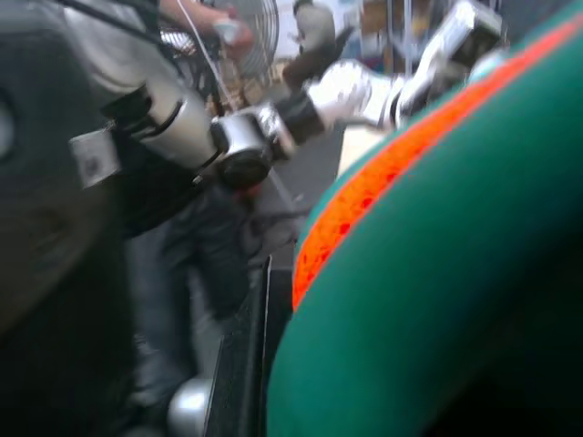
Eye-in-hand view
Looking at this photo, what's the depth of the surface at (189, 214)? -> I'd say 81.5 cm.
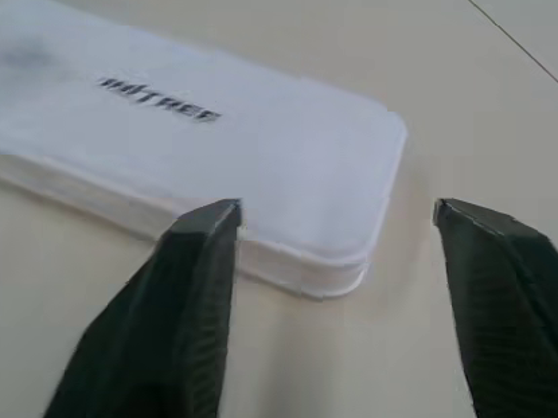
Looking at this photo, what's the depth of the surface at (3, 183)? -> I'd say 18.2 cm.
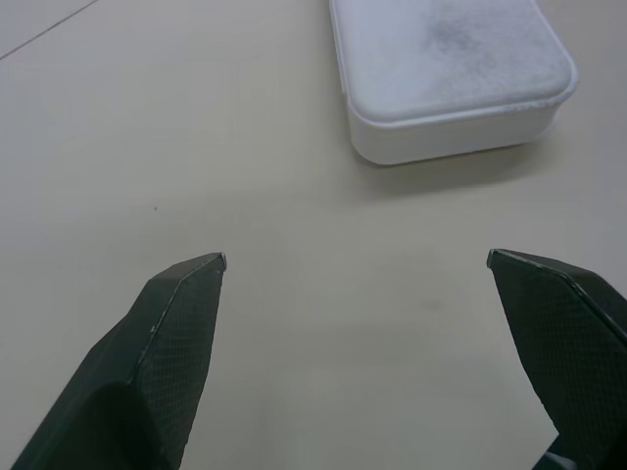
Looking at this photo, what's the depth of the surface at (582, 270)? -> I'd say 7.3 cm.
